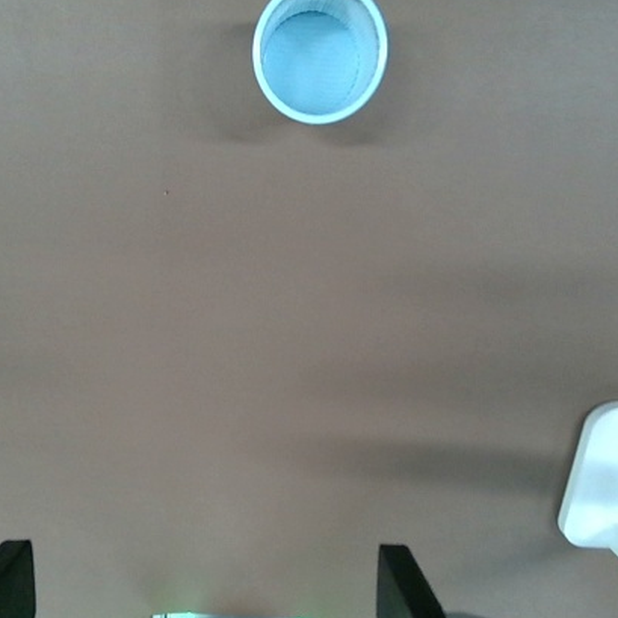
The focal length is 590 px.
Input: Where is the light blue cup left-right relative to the gripper fingers, and how far, in inches? Positive means right.
Output: 3
Input: Estimate how much forward motion is left before the fingertips draw even with the light blue cup. Answer in inches.
Output: 13
Input: how far is the light blue cup off the gripper line vertically in the hand cam
Answer in inches. Positive means down.
Output: -10
